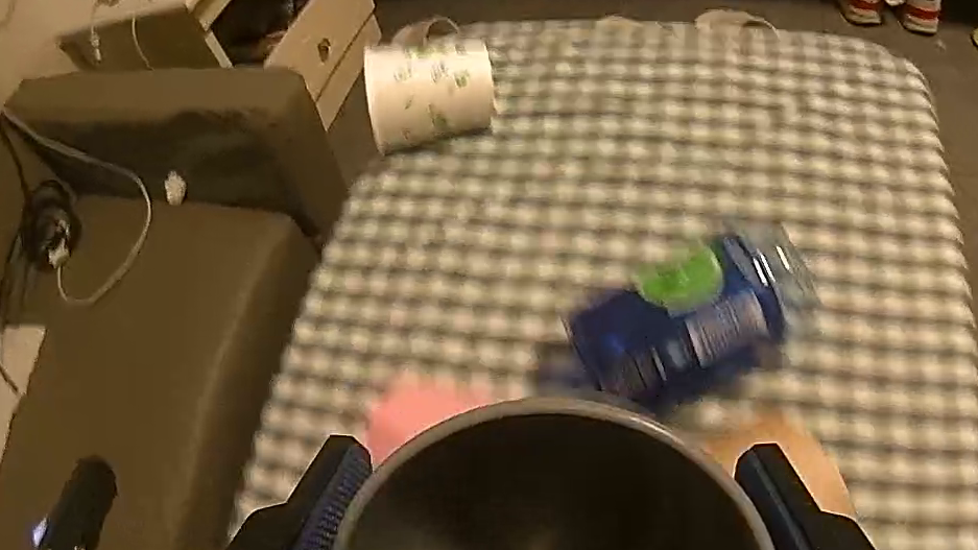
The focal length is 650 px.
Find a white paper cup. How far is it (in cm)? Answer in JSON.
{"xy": [431, 96], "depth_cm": 38.8}
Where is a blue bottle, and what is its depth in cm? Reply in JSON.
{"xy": [682, 310], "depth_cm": 27.2}
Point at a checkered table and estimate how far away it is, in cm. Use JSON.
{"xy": [869, 164], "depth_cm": 37.0}
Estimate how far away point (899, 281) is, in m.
0.328
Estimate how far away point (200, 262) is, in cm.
68.3
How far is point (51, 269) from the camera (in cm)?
72.4
